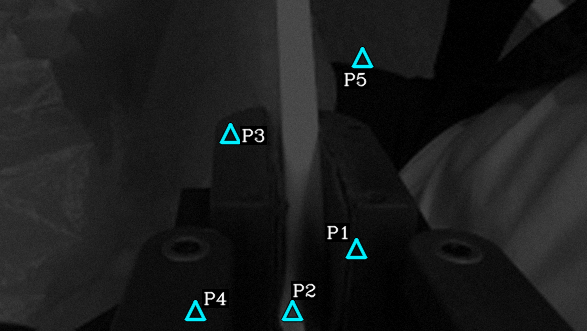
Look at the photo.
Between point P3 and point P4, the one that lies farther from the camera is point P3.
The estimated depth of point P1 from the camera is 81 mm.
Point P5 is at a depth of 1189 mm.
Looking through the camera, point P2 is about 91 mm away.
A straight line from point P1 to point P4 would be 27 mm long.
